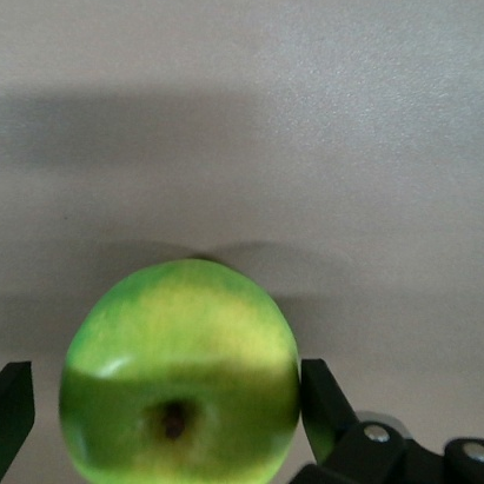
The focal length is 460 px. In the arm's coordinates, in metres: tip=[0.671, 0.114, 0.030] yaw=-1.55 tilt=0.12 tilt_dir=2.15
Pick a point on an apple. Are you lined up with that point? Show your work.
Apple: at (179, 377)
Going straight down, the gripper lands at: (167, 369)
Error right in the image ≈ 0.009 m
Error up in the image ≈ 0.018 m
Image right, in the arm's axes = (cos(yaw), sin(yaw)) = (cos(-1.55), sin(-1.55)) = (0.021, -1.000)
Image up, in the arm's axes = (-sin(yaw), cos(yaw)) = (1.000, 0.021)
Move = error right × image right + error up × image up = 0.009 × (0.021, -1.000) + 0.018 × (1.000, 0.021) = (0.018, -0.009) m
Target = tip + move = (0.671, 0.114) + (0.018, -0.009) = (0.689, 0.105) m
Length of the move = √(0.018² + (-0.009)²) = 0.02012 m
Lined up (within 0.02 m)? 0.02012 ≥ 0.02, so no
